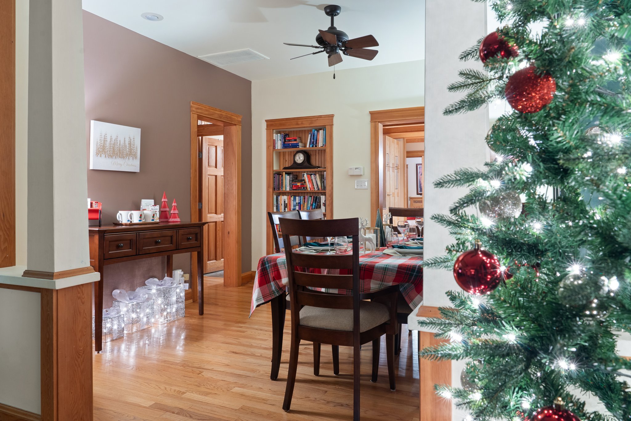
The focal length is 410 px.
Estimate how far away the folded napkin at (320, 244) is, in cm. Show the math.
Endpoints: (303, 244), (334, 244)
True size ~ 21.8 cm
Size in the image = 334 - 303 = 31 px
Distance = focal length * true size / size in the image = 410 * 21.8 / 31 = 288.3 cm
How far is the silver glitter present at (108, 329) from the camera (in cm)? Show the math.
Endpoints: (92, 328), (124, 328)
True size ~ 26.8 cm
Size in the image = 124 - 92 = 32 px
Distance = focal length * true size / size in the image = 410 * 26.8 / 32 = 343.4 cm
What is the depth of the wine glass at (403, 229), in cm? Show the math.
Endpoints: (404, 220), (404, 238)
True size ~ 14.6 cm
Size in the image = 238 - 220 = 18 px
Distance = focal length * true size / size in the image = 410 * 14.6 / 18 = 332.6 cm
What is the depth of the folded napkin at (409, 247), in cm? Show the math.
Endpoints: (392, 246), (423, 247)
True size ~ 19.7 cm
Size in the image = sqrt((423 - 392)**2 + (247 - 246)**2) = 31 px
Distance = focal length * true size / size in the image = 410 * 19.7 / 31 = 260.5 cm
